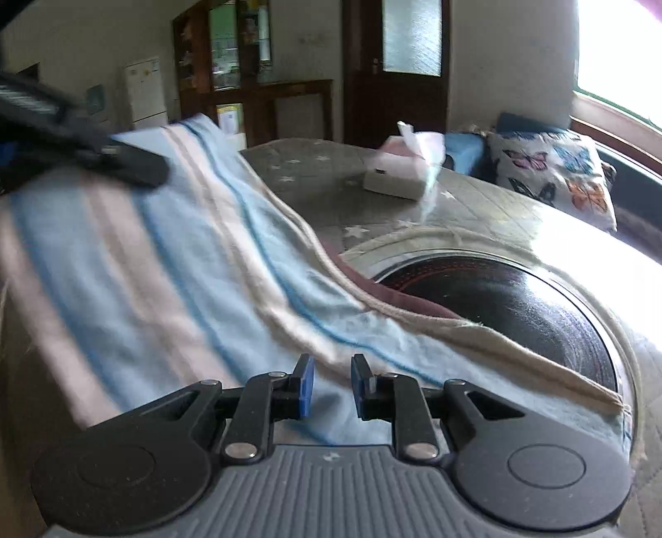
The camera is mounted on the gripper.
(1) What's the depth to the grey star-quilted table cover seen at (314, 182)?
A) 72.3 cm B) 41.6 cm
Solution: B
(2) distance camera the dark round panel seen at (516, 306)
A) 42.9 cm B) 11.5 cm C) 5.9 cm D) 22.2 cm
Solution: D
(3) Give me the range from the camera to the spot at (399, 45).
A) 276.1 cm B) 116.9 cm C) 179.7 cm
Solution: C
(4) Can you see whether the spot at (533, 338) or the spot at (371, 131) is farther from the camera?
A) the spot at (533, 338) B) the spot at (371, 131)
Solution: B
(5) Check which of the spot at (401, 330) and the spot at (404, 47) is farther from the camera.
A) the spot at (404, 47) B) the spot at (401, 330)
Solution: A
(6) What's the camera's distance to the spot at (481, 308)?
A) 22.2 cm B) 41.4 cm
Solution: A
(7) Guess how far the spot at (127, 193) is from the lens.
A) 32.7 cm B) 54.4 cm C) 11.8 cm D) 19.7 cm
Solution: C
